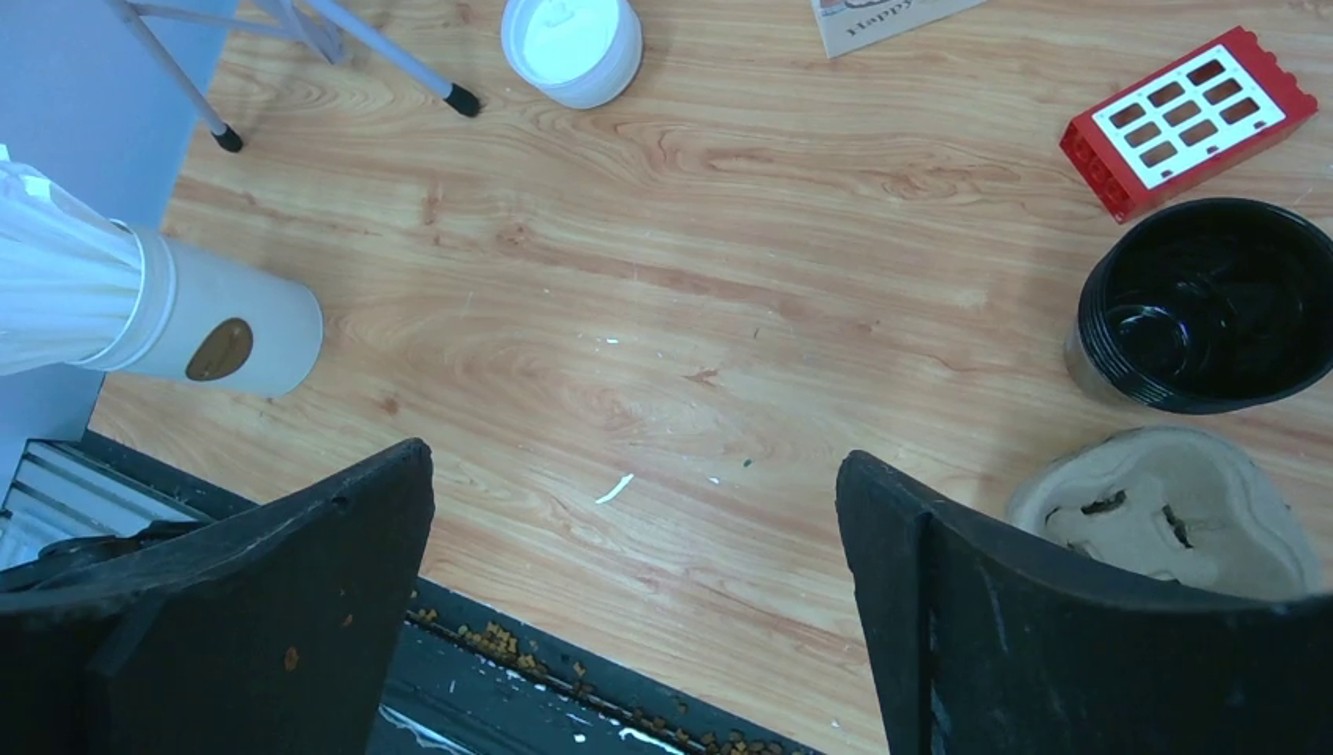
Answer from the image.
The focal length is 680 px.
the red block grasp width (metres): 0.066
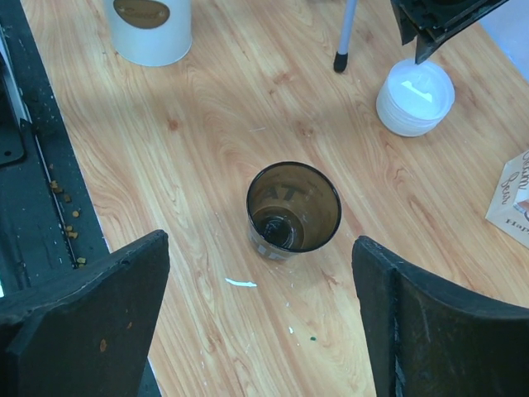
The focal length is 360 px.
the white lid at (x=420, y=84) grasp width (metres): 0.091
